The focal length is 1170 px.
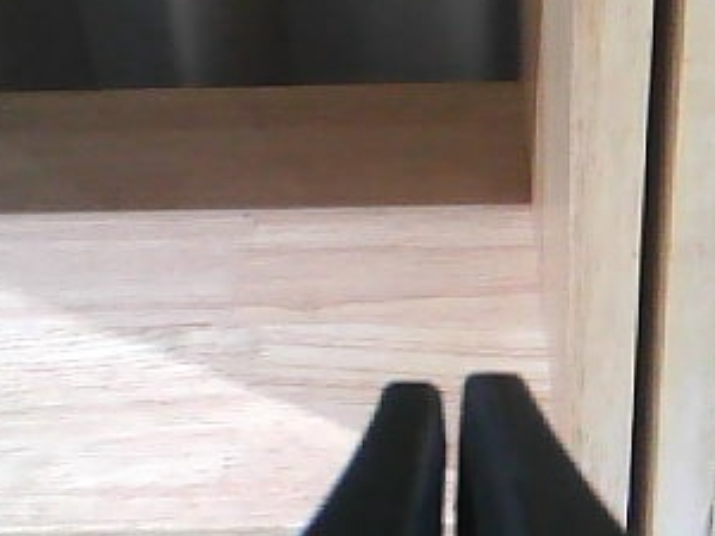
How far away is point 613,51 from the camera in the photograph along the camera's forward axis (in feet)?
0.82

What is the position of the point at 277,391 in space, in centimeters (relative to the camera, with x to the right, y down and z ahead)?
(-2.5, 3.9, 38.1)

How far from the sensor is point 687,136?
0.26 meters

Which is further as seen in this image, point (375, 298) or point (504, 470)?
point (375, 298)

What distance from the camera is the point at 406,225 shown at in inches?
18.05

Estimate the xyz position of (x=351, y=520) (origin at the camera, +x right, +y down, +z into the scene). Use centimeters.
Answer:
(0.0, 1.9, 9.1)

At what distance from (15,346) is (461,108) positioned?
25.6cm

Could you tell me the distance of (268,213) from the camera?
0.47 meters

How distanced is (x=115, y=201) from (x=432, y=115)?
0.16m

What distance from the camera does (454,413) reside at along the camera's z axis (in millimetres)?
107

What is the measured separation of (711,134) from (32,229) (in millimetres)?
301

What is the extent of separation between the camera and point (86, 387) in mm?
391

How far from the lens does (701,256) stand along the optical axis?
27.9 cm

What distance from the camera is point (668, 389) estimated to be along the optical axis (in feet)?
1.00

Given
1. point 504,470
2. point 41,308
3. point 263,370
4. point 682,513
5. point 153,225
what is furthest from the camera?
point 153,225

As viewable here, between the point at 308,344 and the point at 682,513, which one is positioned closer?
the point at 682,513

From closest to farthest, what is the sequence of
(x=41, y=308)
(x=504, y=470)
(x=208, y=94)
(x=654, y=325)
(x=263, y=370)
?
1. (x=504, y=470)
2. (x=654, y=325)
3. (x=263, y=370)
4. (x=41, y=308)
5. (x=208, y=94)

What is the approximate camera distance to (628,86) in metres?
0.26

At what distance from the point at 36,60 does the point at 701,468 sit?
1.564 feet

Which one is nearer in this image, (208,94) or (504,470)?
(504,470)

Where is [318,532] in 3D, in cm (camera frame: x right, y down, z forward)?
(-0.3, 1.9, 9.0)

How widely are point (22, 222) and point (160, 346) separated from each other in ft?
0.36

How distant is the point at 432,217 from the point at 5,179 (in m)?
0.19
